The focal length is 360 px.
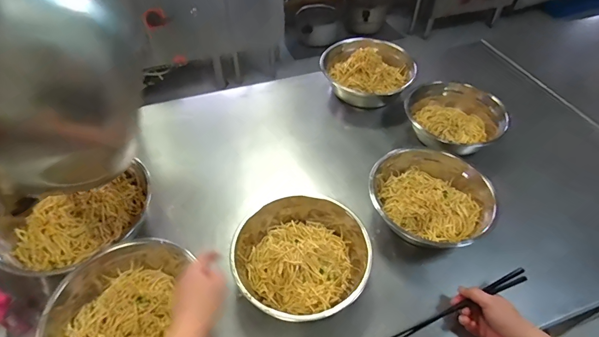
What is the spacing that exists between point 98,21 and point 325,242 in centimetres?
47.9

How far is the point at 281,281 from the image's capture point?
593 millimetres

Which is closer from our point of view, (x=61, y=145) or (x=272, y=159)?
(x=61, y=145)

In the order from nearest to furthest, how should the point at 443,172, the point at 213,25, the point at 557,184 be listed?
1. the point at 443,172
2. the point at 557,184
3. the point at 213,25

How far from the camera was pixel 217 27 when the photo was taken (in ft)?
6.024

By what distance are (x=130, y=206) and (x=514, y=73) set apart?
43.90 inches

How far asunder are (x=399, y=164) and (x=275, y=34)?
5.062 feet

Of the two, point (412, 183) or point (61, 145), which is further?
point (412, 183)

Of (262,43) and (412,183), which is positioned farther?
(262,43)

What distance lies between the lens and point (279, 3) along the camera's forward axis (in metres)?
1.883

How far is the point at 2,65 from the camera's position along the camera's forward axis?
354 mm

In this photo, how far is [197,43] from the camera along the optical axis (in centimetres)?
185.3

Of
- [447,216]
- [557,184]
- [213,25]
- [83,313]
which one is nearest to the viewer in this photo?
[83,313]

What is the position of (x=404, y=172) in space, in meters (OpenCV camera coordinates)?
(0.225, 0.008, 0.765)

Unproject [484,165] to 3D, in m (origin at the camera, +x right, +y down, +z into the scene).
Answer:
(0.472, -0.008, 0.911)

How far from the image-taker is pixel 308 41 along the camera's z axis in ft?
8.555

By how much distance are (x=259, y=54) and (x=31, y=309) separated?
180.7 cm

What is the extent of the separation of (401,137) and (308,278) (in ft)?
1.494

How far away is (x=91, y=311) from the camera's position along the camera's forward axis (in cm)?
55.6

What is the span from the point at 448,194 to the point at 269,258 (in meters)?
0.368

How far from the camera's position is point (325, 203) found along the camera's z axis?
0.675 m

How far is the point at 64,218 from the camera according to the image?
623 millimetres

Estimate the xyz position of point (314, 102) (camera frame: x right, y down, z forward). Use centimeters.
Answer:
(4.0, -17.4, 94.5)
